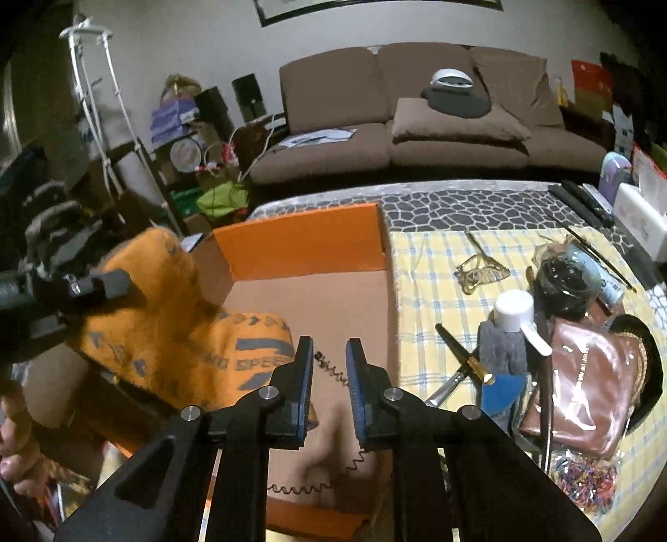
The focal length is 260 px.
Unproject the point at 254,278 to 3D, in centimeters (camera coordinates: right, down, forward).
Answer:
(-11.1, 0.2, 37.7)

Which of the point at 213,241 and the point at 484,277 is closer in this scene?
the point at 484,277

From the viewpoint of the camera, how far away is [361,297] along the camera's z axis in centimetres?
30.2

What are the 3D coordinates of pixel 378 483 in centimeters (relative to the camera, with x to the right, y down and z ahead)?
(3.9, 15.9, 14.8)

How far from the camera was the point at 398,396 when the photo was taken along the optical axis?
0.243ft

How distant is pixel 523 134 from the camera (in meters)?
0.647

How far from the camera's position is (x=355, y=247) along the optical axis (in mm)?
313

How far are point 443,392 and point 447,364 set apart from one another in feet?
0.107

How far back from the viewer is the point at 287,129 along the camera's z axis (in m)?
1.384

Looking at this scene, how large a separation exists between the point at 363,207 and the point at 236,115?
1.768 metres

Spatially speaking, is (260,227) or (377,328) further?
(260,227)

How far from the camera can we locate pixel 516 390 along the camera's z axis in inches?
5.75

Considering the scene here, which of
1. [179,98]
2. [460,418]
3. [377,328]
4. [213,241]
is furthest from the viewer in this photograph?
[179,98]

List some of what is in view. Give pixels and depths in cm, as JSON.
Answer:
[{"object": "brown sofa", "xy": [417, 125], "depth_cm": 77.9}, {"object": "checked tablecloth", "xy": [437, 267], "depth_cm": 31.2}]

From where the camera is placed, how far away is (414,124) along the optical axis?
783 mm

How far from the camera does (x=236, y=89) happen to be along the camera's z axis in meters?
1.282

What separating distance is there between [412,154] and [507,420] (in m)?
0.918

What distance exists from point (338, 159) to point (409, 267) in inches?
29.52
